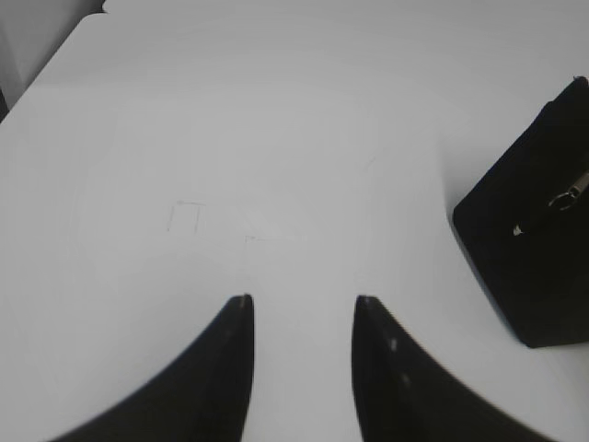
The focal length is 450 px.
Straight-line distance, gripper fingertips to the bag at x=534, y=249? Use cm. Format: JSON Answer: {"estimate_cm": 24.0}
